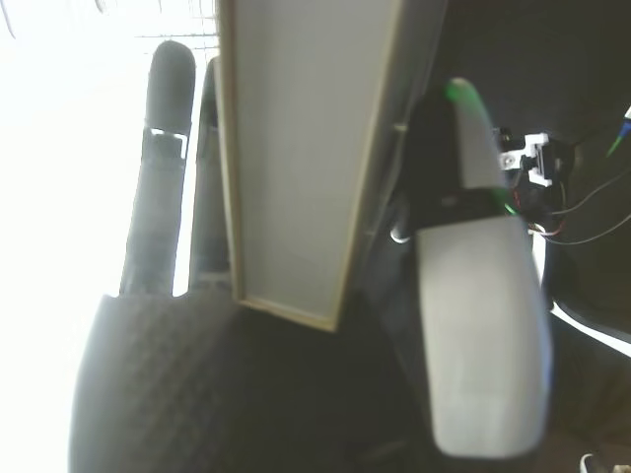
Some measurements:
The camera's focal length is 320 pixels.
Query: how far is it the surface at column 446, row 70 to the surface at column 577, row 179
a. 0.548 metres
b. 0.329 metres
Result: b. 0.329 metres
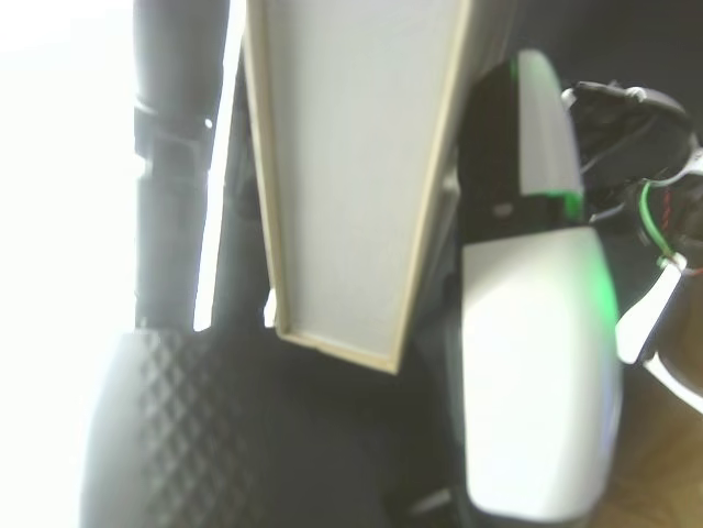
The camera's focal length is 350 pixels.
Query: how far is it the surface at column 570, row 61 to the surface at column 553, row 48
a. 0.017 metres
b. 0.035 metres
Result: b. 0.035 metres
